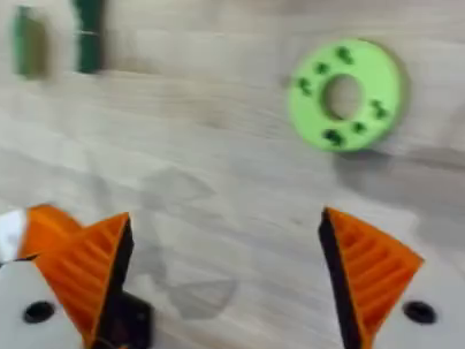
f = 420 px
the green disc seen at (352, 57) real width ... 3.5 in
depth of the green disc seen at (352, 57) ... 12.8 in
